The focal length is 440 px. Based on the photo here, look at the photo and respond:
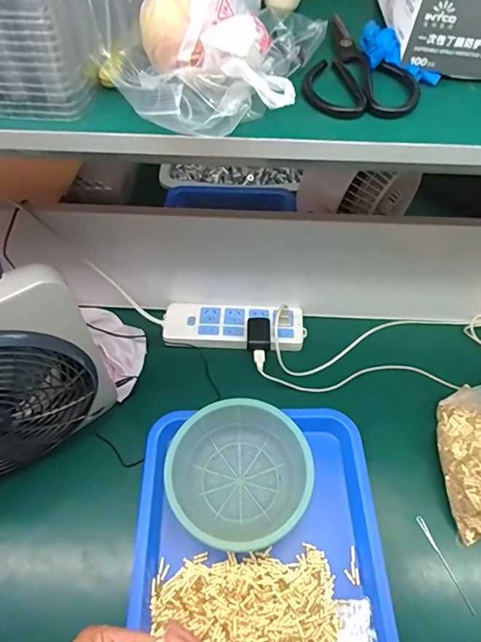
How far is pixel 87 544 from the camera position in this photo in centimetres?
65.1

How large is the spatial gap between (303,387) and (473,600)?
0.346 meters

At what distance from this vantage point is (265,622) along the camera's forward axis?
0.514 metres

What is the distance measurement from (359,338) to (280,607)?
43.6cm

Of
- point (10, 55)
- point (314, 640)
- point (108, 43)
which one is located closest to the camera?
point (10, 55)

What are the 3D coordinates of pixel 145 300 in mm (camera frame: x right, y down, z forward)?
(-176, -39, 817)

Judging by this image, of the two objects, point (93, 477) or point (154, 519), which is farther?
point (93, 477)

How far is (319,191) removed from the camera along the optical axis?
0.692 meters

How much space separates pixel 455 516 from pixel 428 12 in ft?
1.897

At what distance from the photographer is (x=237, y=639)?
502 mm

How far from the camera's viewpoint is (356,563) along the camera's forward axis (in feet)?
1.848

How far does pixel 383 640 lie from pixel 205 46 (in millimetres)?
627

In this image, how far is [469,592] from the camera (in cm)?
54.9

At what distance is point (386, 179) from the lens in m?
0.660

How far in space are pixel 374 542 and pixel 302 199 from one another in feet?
1.700

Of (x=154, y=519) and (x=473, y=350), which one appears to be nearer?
(x=154, y=519)

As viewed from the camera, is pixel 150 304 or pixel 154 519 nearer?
pixel 154 519

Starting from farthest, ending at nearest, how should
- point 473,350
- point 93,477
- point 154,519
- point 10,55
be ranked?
1. point 473,350
2. point 93,477
3. point 154,519
4. point 10,55

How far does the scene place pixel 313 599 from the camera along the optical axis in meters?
0.534

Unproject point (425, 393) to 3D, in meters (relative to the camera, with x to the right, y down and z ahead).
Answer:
(0.287, 0.112, 0.682)

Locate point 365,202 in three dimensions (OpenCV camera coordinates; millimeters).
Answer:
(193, -183, 680)

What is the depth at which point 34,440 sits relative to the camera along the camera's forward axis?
1.950 feet

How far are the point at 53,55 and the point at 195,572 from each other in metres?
0.567
